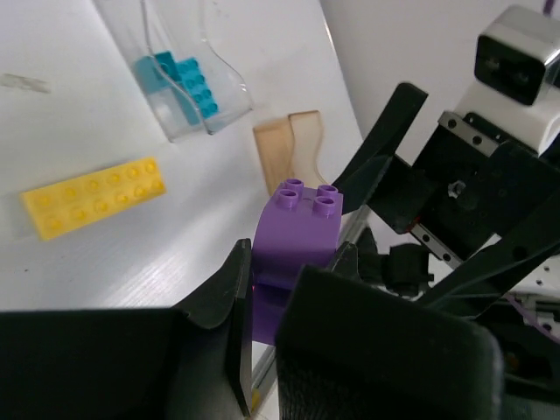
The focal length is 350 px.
Edge to edge, how wide is the yellow brick at (61, 207) in centimetres? Digits only.
3.1
Along its longest axis, how long is the yellow brick at (61, 207) in centimetres? Digits only.
9.1
How far away does the purple lego at (298, 229) sit from the point where this was shot in centimetres? Digits only.
13.0
If I'm looking through this camera, how far away is the yellow brick at (61, 207) in centimetres? Digits only.
21.5
